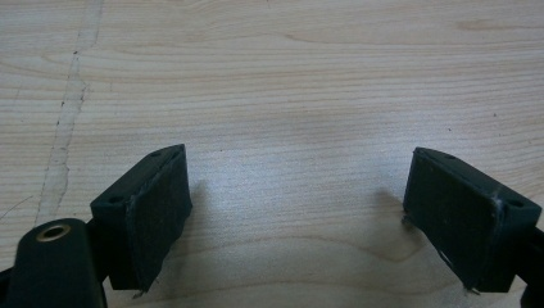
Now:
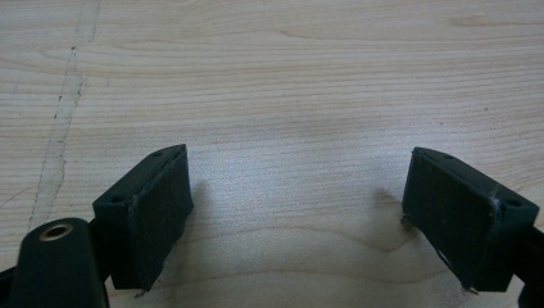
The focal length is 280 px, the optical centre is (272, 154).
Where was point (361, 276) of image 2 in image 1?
[369, 287]
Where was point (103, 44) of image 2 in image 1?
[106, 48]
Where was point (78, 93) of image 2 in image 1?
[81, 98]
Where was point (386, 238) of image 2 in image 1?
[395, 247]
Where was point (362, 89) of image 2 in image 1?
[369, 94]
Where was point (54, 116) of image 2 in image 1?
[57, 122]
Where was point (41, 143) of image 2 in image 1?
[44, 150]
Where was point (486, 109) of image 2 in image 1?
[495, 115]
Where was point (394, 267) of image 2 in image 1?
[403, 277]
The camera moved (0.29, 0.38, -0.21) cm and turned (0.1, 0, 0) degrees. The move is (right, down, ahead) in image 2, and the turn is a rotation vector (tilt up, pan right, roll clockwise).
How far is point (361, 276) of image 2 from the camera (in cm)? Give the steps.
In image 1: (369, 287)
Lens distortion: small
Without the rotation = (369, 287) rotated by (-0.1, 0, 0) degrees = (369, 288)
Shift in y = 288 - 276 = 12 px
Pixels from centre = 288 - 154 = 134 px
Depth = (focal length × move down - pixels from centre × move ahead) / shift = (280 × 0.38 - 134 × (-0.21)) / 12 = (106.4 - (-28.14)) / 12 = 134.54 / 12 = 11.2 cm
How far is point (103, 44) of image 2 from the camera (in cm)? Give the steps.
In image 1: (106, 48)
Lens distortion: small
Without the rotation = (106, 48) rotated by (-0.1, 0, 0) degrees = (106, 49)
Shift in y = 49 - 44 = 5 px, too small to triangulate
Estimated depth ≈ 16.4 cm
